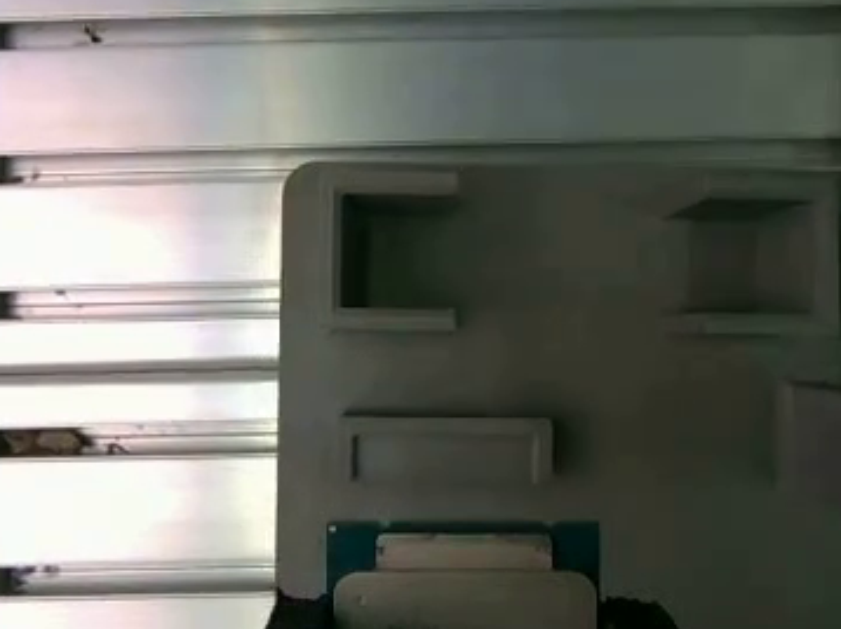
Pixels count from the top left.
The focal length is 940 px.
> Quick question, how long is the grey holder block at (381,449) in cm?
5.6 centimeters
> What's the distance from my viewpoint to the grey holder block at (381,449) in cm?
24.9 centimeters
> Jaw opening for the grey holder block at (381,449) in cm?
1.8 centimeters
